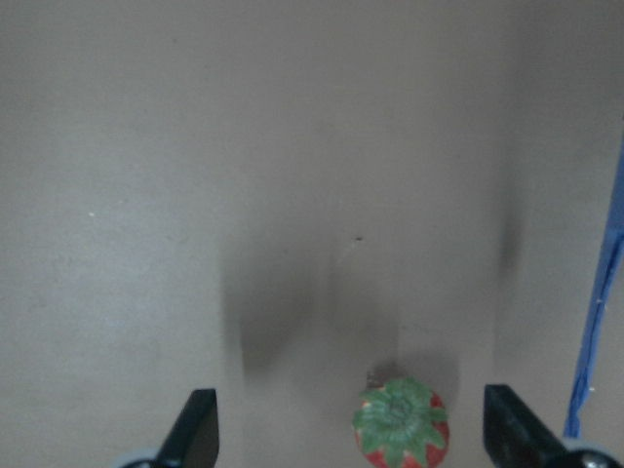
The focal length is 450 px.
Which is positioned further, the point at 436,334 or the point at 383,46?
the point at 436,334

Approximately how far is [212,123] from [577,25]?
0.398 ft

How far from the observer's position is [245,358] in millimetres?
163

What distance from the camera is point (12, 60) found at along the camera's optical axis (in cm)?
13.8

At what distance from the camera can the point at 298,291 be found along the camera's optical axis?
0.520 feet

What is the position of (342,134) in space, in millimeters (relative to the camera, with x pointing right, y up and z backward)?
(10, 33, -148)

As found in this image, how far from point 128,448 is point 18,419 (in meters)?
0.041

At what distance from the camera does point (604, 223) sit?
159 millimetres

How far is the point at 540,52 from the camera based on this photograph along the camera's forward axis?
0.145 m

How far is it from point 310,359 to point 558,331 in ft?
0.301

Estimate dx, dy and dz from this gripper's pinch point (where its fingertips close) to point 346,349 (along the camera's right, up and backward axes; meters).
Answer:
(0.000, 0.016, -0.004)

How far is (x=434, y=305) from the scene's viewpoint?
0.532 ft

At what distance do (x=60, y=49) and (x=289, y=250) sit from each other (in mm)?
95

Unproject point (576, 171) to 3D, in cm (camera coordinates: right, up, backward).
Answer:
(9.0, 2.2, -15.4)

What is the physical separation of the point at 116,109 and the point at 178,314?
7.1 centimetres

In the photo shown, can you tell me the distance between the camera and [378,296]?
16.0 cm

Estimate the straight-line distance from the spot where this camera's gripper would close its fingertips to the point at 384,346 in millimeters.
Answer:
23

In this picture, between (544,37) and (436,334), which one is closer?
(544,37)

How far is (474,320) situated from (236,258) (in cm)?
8.8

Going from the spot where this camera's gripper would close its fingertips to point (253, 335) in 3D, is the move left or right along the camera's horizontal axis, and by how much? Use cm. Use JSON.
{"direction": "left", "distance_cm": 3.3}

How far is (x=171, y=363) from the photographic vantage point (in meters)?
0.162

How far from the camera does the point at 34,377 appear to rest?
0.160 meters

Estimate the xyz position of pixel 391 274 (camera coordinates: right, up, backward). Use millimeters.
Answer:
(27, -14, -159)
